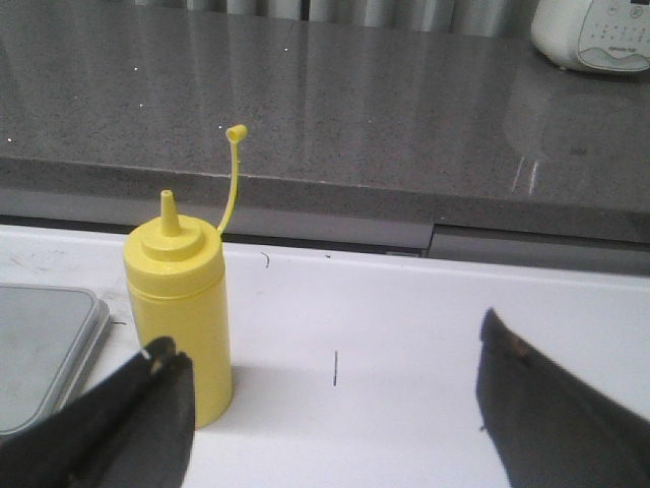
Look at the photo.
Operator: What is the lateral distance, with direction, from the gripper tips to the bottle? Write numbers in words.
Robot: nine centimetres to the left
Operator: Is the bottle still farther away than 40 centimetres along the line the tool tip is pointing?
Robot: no
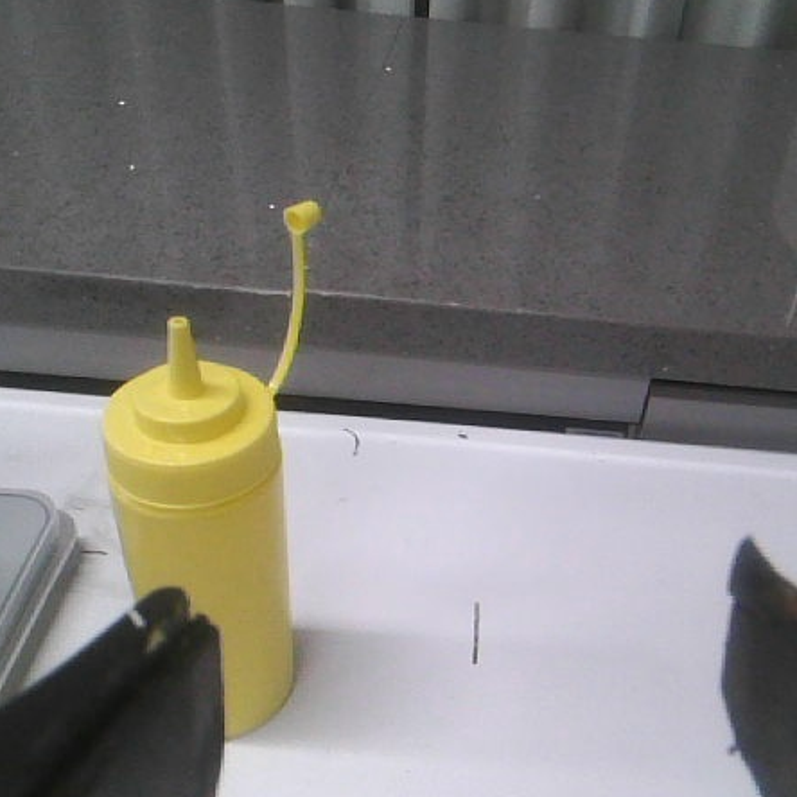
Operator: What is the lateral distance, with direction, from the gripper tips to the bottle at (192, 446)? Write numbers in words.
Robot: nine centimetres to the left
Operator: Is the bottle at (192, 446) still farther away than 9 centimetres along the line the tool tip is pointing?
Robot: yes
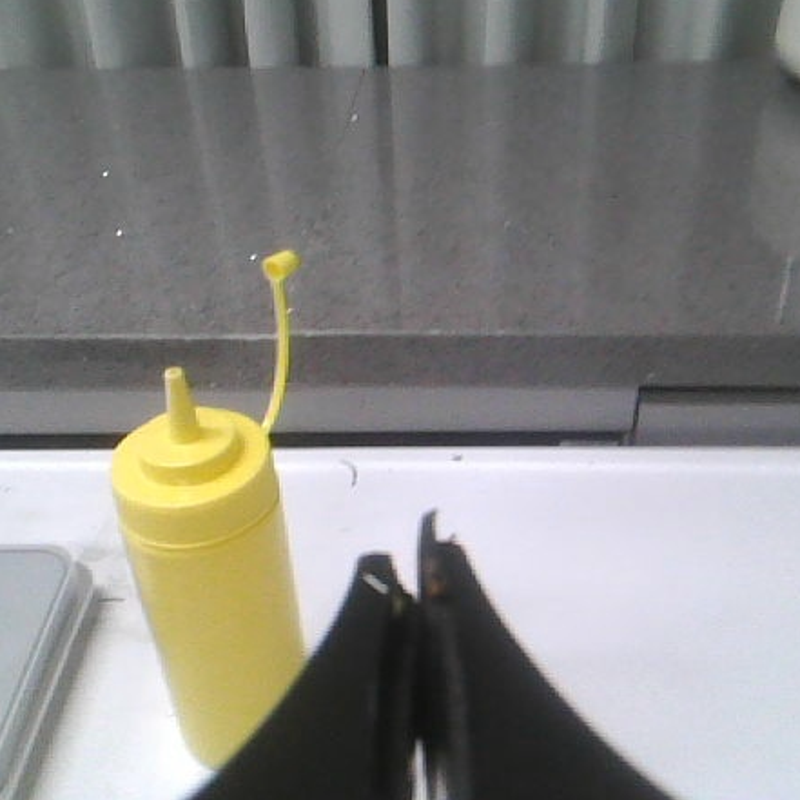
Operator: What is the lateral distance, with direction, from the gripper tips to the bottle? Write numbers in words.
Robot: eight centimetres to the left
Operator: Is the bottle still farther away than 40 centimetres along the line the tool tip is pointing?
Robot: no
